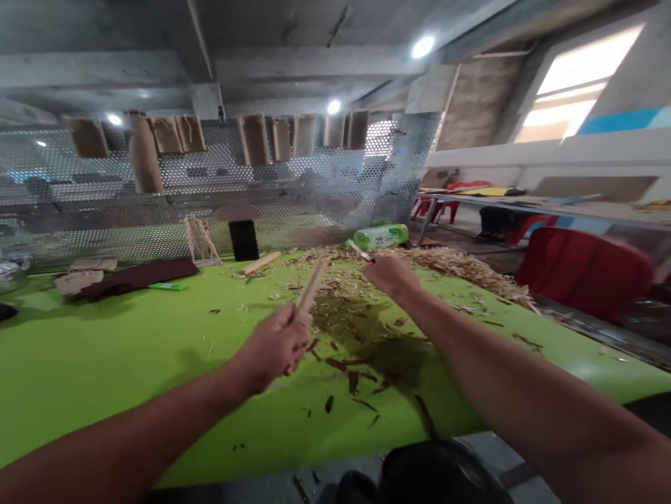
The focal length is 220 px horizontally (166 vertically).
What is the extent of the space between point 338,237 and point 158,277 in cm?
65.8

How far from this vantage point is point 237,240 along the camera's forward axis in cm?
65.6

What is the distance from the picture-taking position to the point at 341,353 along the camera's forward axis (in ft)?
1.18

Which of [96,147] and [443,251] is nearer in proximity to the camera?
[96,147]

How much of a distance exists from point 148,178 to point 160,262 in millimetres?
356

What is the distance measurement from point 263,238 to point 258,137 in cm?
47.9

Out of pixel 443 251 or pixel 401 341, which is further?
pixel 443 251

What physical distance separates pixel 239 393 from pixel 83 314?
45.2 cm

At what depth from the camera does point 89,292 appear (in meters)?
0.39

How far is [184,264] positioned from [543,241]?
4.945 ft

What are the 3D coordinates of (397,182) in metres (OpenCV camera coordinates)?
(0.182, -0.290, 0.806)

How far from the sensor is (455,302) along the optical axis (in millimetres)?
544

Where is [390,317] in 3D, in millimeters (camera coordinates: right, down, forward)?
(97, 164, 470)

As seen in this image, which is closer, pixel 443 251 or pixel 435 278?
pixel 435 278

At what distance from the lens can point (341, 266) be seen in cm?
68.2

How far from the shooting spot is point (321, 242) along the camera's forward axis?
878mm

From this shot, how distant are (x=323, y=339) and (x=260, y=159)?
580 mm

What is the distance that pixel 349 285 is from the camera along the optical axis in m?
0.57

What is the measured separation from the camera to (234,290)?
1.631 ft

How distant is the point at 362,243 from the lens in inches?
31.38

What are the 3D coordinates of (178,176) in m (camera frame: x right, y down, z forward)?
(-4.032, -2.687, 4.986)
